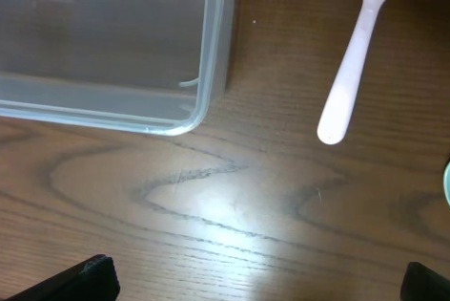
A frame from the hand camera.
Question: Would pushing the fork at (345, 91) toward the gripper mean moving it leftward in the camera's view? Return JSON.
Answer: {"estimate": "yes"}

Question: If I flick the fork at (345, 91) sideways toward whichever left-or-right border of the image is closest, does it go right or left? Return JSON.
Answer: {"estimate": "right"}

